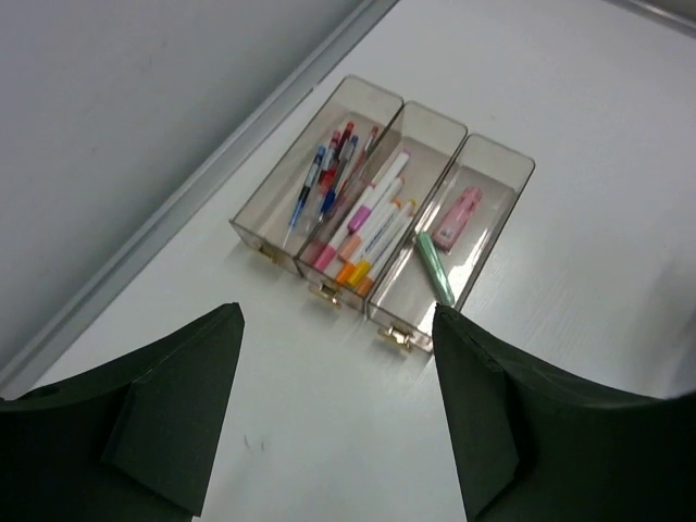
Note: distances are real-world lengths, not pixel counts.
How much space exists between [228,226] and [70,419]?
454 millimetres

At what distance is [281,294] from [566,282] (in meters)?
0.311

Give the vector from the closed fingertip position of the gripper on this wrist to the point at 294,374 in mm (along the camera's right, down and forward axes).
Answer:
(-53, 97, 287)

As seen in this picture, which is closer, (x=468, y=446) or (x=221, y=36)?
(x=468, y=446)

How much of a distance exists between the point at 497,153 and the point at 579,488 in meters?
0.453

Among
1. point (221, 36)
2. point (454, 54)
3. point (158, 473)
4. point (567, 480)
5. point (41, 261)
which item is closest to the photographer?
point (567, 480)

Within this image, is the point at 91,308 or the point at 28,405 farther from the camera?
the point at 91,308

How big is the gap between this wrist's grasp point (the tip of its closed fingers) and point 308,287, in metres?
0.323

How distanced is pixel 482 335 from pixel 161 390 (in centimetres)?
7.7

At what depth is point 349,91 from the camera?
517 mm

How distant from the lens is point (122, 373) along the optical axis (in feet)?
0.281

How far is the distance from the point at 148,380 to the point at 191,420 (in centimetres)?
2.7

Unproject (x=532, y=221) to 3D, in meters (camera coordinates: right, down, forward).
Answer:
(0.207, -0.046, 0.488)

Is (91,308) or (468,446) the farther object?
(91,308)

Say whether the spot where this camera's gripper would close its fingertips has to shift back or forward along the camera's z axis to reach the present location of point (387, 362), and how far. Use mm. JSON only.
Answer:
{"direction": "forward", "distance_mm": 289}

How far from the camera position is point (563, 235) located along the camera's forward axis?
481 mm

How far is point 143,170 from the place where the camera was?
0.492 metres

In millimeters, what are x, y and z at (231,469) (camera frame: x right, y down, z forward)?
(-116, 200, 407)

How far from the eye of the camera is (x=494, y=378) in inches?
3.37

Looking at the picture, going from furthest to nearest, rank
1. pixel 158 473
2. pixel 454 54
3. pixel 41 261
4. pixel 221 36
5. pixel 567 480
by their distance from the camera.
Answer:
pixel 454 54 → pixel 221 36 → pixel 41 261 → pixel 158 473 → pixel 567 480

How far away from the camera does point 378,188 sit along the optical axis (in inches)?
19.35

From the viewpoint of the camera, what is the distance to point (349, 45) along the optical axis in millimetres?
601

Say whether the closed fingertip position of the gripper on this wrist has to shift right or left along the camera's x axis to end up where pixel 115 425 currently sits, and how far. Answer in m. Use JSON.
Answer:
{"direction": "left", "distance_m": 0.034}

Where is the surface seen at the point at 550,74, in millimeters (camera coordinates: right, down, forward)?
(264, -249, 562)

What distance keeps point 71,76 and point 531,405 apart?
44.1 centimetres

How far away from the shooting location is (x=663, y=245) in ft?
1.551

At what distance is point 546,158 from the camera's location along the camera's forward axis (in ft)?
1.696
